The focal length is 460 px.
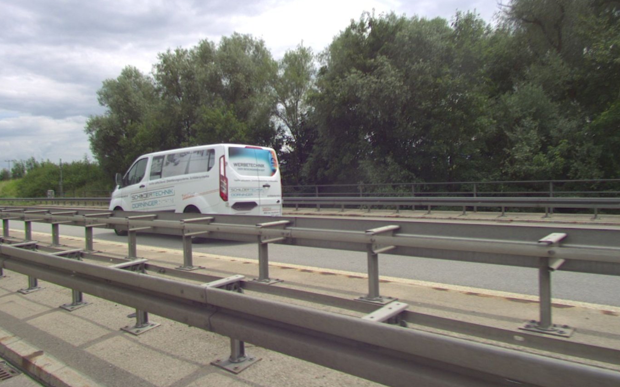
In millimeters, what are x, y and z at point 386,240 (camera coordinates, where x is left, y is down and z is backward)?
(-616, 367, -3755)

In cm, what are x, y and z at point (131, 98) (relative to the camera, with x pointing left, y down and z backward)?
(1843, -949, -4585)

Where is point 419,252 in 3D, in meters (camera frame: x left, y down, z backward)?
(-0.96, 0.50, -4.06)

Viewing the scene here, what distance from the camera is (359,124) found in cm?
2717

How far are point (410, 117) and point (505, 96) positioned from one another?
6094 millimetres

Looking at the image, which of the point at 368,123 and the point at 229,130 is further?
the point at 229,130

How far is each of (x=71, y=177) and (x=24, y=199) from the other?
6355 mm

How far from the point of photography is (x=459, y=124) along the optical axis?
26.6 meters

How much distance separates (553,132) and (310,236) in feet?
84.7

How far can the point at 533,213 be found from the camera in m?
16.5

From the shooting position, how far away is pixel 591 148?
79.9ft

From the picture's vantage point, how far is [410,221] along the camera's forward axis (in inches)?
164

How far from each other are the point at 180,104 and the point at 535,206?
28433mm

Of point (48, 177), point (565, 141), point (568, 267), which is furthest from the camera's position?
point (48, 177)

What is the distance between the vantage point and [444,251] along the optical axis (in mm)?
3857

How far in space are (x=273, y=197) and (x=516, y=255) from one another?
473cm

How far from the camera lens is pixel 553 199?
1474 centimetres

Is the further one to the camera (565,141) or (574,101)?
(574,101)

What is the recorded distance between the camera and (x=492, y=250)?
3.29 metres

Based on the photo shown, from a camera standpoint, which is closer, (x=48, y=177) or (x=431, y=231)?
(x=431, y=231)

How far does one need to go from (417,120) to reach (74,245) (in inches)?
798

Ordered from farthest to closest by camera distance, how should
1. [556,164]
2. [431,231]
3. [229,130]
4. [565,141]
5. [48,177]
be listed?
[48,177] → [229,130] → [565,141] → [556,164] → [431,231]

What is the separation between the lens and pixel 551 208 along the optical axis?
16.0 meters
